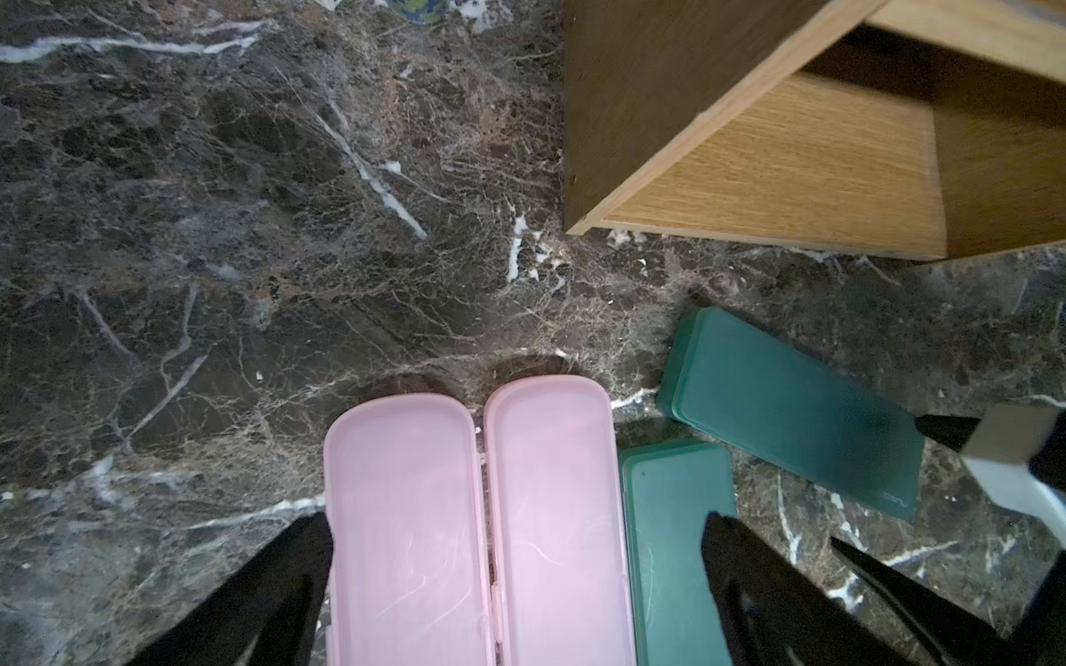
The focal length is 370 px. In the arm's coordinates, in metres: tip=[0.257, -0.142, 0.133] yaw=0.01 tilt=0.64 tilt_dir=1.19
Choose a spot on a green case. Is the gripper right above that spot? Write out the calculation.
Green case: at (745, 389)
Where the gripper would land: (470, 449)
Error right in the image: about 0.168 m
Error up in the image: about 0.026 m
Image right, in the arm's axes = (cos(yaw), sin(yaw)) = (cos(0.01), sin(0.01)) = (1.000, 0.010)
Image up, in the arm's axes = (-sin(yaw), cos(yaw)) = (-0.010, 1.000)
Move = error right * image right + error up * image up = 0.168 * (1.000, 0.010) + 0.026 * (-0.010, 1.000) = (0.168, 0.028) m
Target = tip + move = (0.257, -0.142) + (0.168, 0.028) = (0.425, -0.114) m
Length of the move = sqrt(0.168^2 + 0.028^2) = 0.170 m
Lined up (within 0.02 m)? 0.170 >= 0.02, so no
